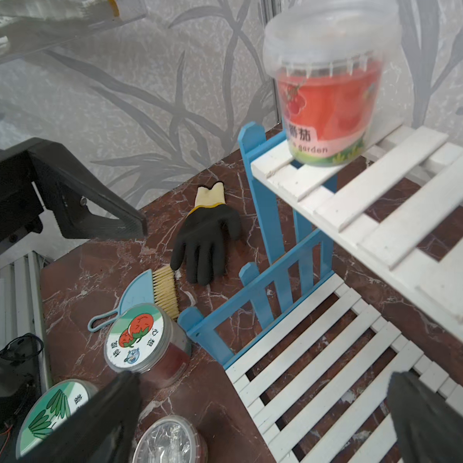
(1) Ignoring left-right and up-down, how far ahead of the fingers along the gripper's axis is the black glove at column 205, row 240? Roughly is fine.
Solution: Depth-wise, along the approach, the black glove at column 205, row 240 lies in front of the fingers by 0.37 m.
(2) Looking at the image, how far left or right of the fingertips is the black glove at column 205, row 240? Roughly is fine.
Solution: In the left-right direction, the black glove at column 205, row 240 is displaced from the claw by 0.11 m left.
